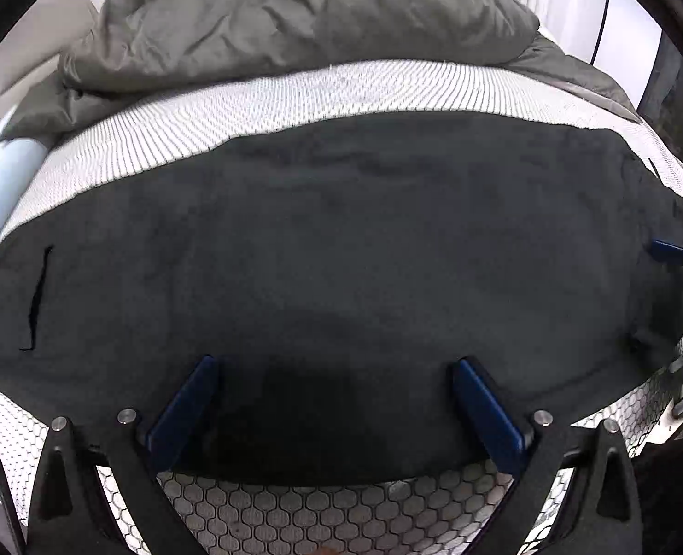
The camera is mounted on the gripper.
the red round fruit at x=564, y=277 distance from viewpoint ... not in view
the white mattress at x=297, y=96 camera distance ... 13 inches
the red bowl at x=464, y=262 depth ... not visible
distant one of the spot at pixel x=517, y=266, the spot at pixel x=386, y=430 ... the spot at pixel x=517, y=266
